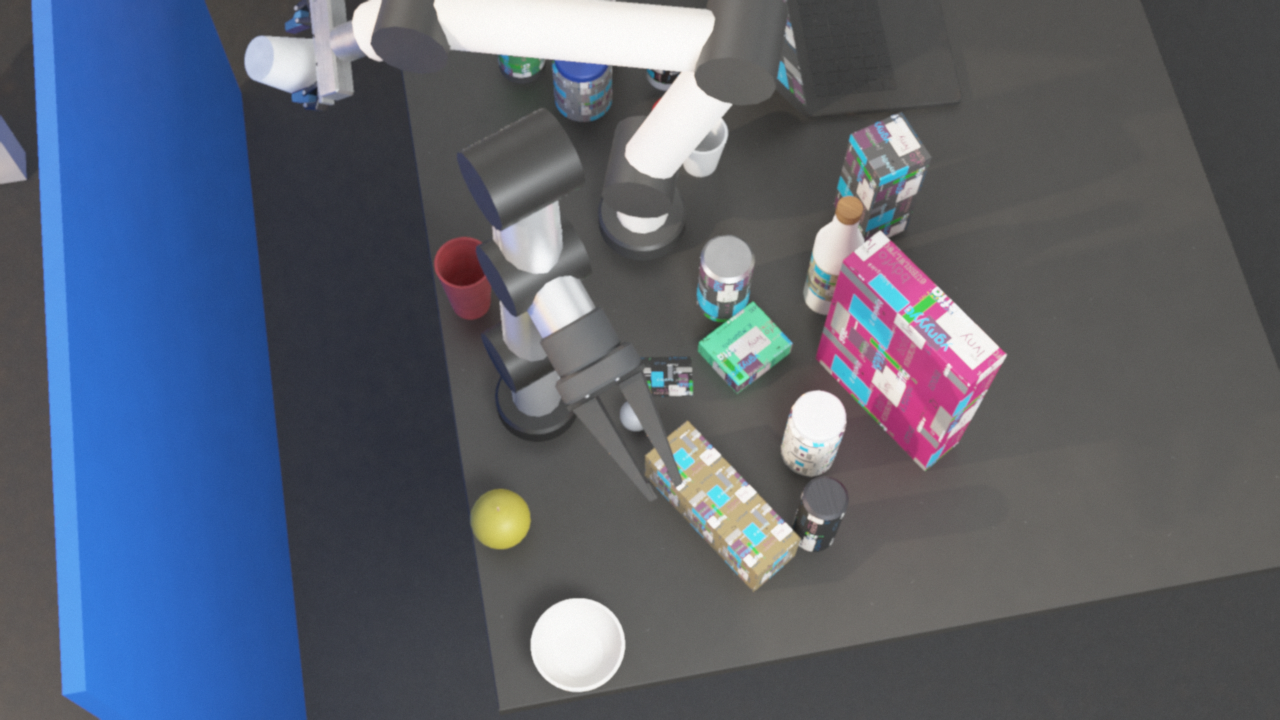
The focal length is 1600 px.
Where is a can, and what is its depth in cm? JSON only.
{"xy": [724, 277], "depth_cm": 194.0}
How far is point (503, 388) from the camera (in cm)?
197.4
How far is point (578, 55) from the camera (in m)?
1.722
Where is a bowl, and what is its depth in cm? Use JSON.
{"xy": [577, 645], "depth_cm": 187.8}
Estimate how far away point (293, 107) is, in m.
3.028
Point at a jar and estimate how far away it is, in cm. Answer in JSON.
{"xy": [813, 433], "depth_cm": 185.3}
